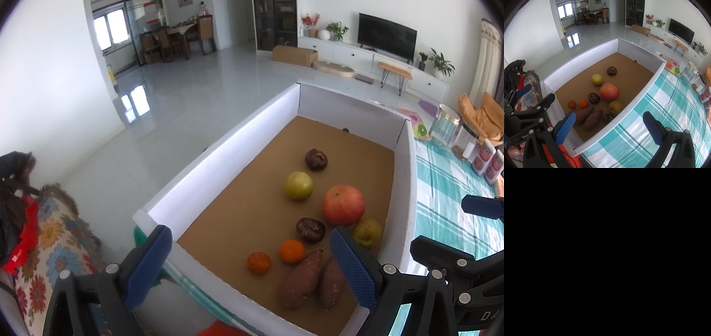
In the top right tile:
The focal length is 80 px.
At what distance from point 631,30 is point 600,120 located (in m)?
3.05

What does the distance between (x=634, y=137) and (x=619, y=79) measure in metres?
0.25

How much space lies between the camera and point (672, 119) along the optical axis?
0.796 ft

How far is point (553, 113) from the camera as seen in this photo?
0.596 feet

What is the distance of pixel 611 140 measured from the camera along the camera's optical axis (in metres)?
0.23

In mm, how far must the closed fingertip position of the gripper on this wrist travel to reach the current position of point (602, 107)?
163

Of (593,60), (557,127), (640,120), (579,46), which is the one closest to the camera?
(557,127)

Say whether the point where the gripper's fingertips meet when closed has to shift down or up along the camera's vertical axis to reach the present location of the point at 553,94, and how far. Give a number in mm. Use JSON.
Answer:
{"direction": "up", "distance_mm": 27}

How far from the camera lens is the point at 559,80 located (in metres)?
0.32

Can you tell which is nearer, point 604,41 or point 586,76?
point 586,76

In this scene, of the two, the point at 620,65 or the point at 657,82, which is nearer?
the point at 657,82

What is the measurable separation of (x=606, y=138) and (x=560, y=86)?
0.31 meters

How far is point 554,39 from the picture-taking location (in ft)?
4.02

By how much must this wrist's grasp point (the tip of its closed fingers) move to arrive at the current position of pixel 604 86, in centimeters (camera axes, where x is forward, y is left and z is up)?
(13.9, 1.4, 4.6)

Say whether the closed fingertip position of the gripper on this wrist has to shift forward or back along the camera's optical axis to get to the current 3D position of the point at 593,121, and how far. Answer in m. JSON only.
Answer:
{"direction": "forward", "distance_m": 0.104}

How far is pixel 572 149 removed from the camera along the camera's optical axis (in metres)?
0.13

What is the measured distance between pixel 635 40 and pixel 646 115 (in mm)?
2203

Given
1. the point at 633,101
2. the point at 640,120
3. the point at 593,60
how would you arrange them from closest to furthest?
the point at 633,101
the point at 640,120
the point at 593,60

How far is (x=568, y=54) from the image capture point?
149.2cm

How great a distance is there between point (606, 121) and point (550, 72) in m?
1.56

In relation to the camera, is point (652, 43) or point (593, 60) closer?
point (593, 60)

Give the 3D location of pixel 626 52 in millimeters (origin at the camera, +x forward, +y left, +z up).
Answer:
(431, -105, 213)

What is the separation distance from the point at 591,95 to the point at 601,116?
86 millimetres

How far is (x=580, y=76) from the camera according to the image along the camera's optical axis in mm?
373

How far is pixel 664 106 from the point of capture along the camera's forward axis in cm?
27.7

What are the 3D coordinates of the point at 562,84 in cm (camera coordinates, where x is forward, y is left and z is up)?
(34.5, 22.6, 2.5)

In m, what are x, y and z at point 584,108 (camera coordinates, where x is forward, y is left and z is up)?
(0.277, 0.088, -0.070)
